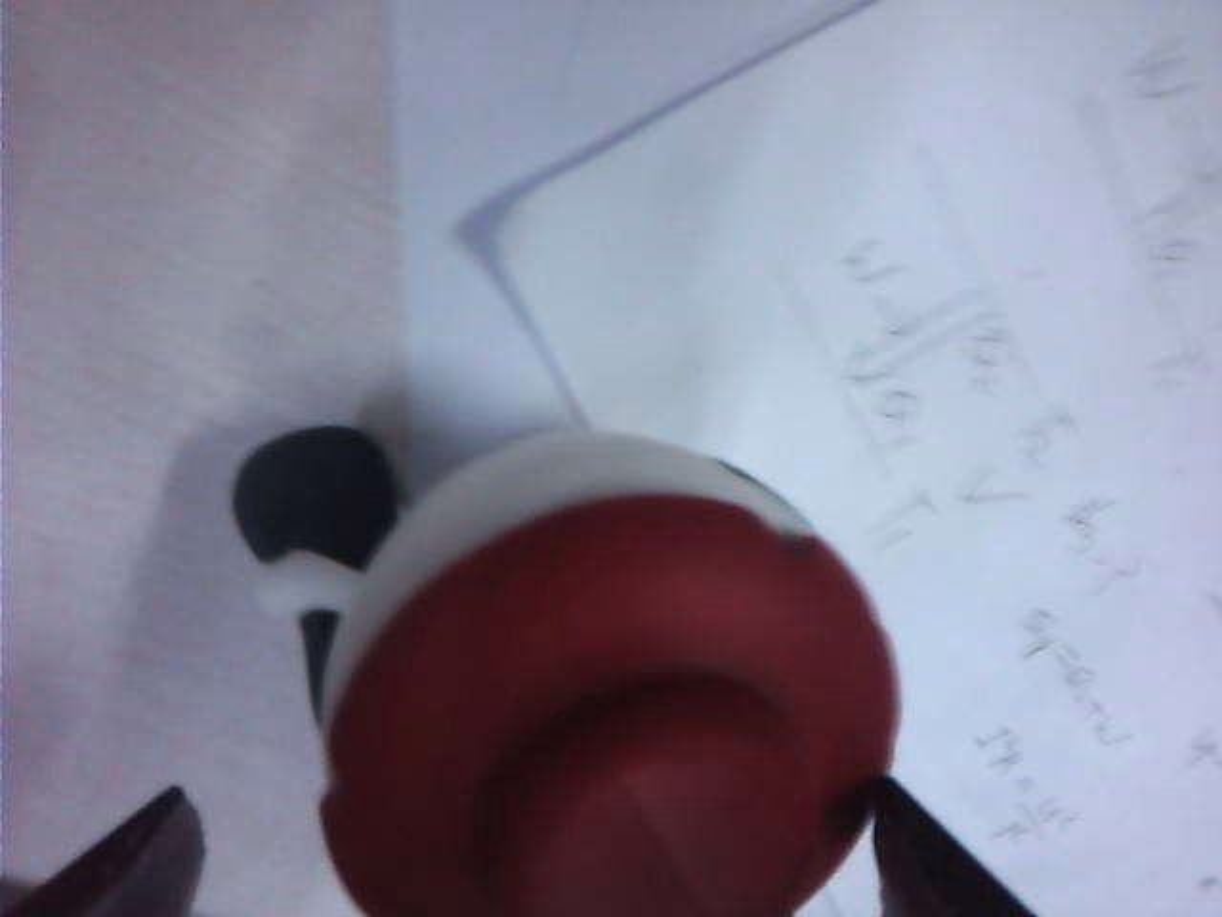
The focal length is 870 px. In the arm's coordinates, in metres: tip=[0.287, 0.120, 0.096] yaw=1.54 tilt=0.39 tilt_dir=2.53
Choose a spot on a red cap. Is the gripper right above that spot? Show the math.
Red cap: at (631, 711)
Going straight down, the gripper lands at: (540, 793)
Error right in the image: about 0.007 m
Error up in the image: about 0.016 m
Image right, in the arm's axes = (cos(yaw), sin(yaw)) = (cos(1.54), sin(1.54)) = (0.031, 1.000)
Image up, in the arm's axes = (-sin(yaw), cos(yaw)) = (-1.000, 0.031)
Move = error right * image right + error up * image up = 0.007 * (0.031, 1.000) + 0.016 * (-1.000, 0.031) = (-0.016, 0.007) m
New position = tip + move = (0.287, 0.120) + (-0.016, 0.007) = (0.271, 0.127) m
Length of the move = sqrt((-0.016)^2 + 0.007^2) = 0.017 m
Lined up (within 0.02 m)? 0.017 < 0.02, so yes
